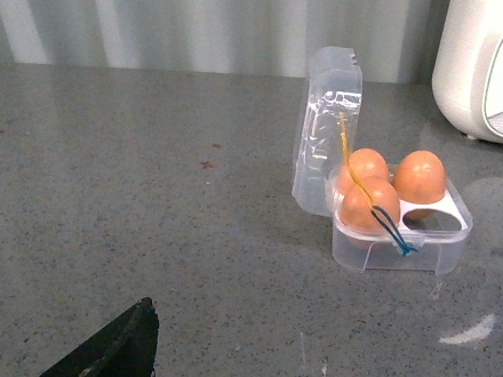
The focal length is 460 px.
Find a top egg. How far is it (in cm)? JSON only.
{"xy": [421, 177], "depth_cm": 34.5}
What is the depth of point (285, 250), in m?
0.345
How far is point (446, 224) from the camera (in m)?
0.344
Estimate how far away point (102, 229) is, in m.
0.358
